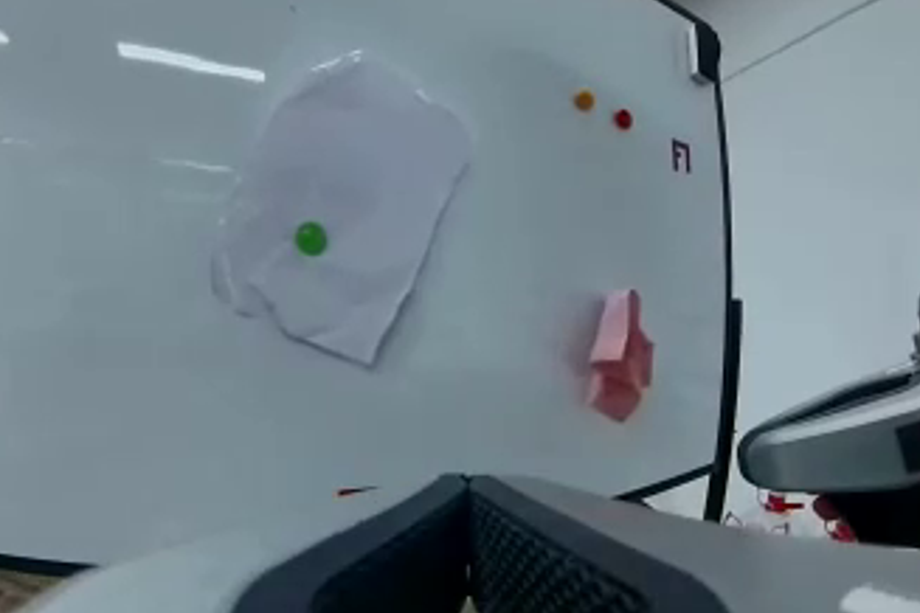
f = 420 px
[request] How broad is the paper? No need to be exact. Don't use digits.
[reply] two hundred seventeen millimetres
